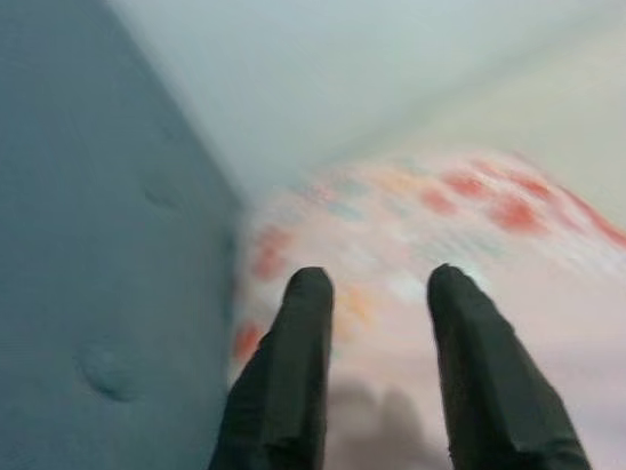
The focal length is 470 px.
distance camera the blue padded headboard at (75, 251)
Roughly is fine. 23 cm
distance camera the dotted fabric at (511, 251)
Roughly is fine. 28 cm
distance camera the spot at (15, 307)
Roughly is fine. 17 cm
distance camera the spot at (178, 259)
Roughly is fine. 34 cm
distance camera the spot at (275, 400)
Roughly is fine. 7 cm
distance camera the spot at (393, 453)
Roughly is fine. 23 cm
